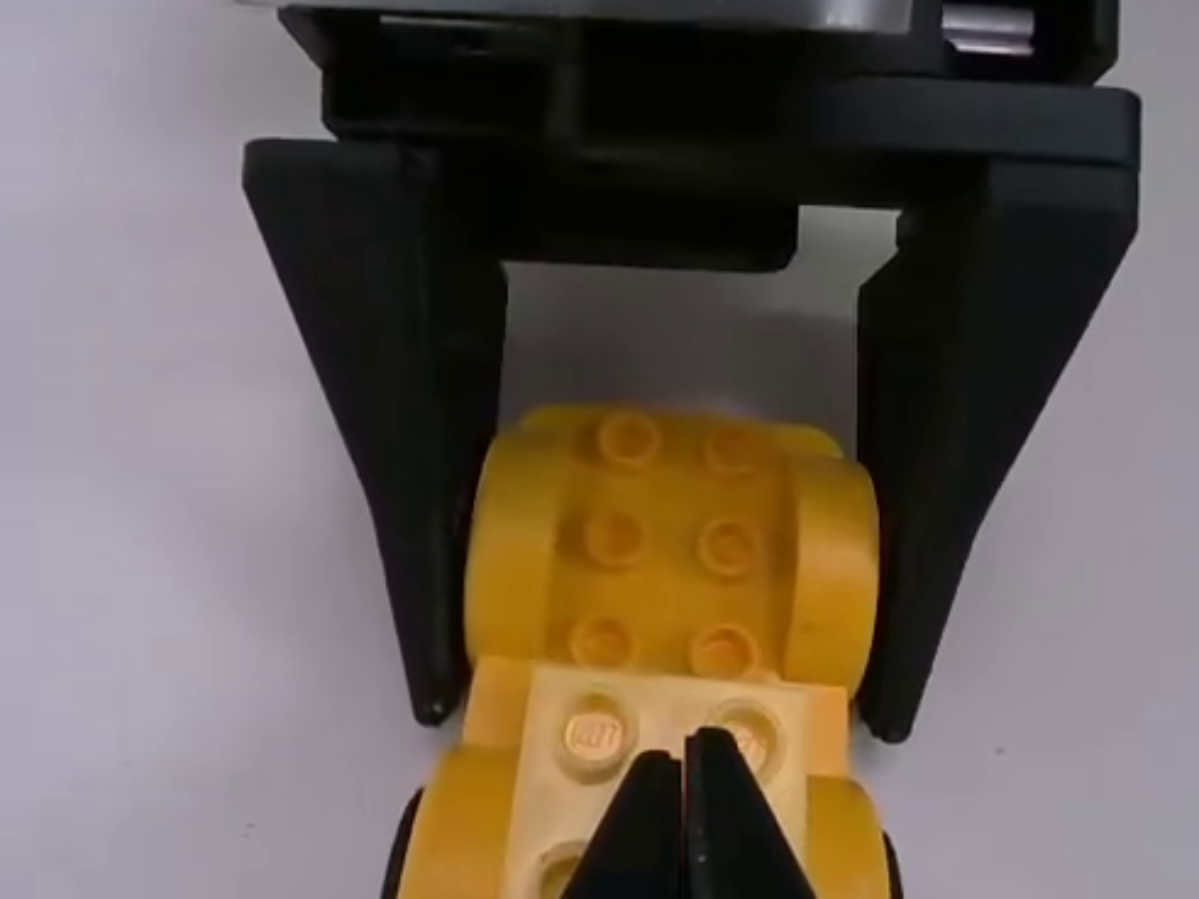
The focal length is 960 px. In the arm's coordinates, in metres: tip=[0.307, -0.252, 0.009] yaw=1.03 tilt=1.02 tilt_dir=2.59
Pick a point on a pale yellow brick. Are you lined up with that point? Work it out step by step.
Pale yellow brick: pixel (672, 709)
Where the gripper would land, going straight down: (679, 869)
Gap right in the image: about -0.002 m
Gap up in the image: about 0.011 m
Image right, in the arm's axes = (cos(yaw), sin(yaw)) = (cos(1.03), sin(1.03)) = (0.515, 0.857)
Image up, in the arm's axes = (-sin(yaw), cos(yaw)) = (-0.857, 0.515)
Move = gap right * image right + gap up * image up = -0.002 * (0.515, 0.857) + 0.011 * (-0.857, 0.515) = (-0.010, 0.004) m
Target = tip + move = (0.307, -0.252) + (-0.010, 0.004) = (0.297, -0.248) m
Length of the move = sqrt((-0.010)^2 + 0.004^2) = 0.011 m
Lined up (within 0.02 m)? 0.011 < 0.02, so yes
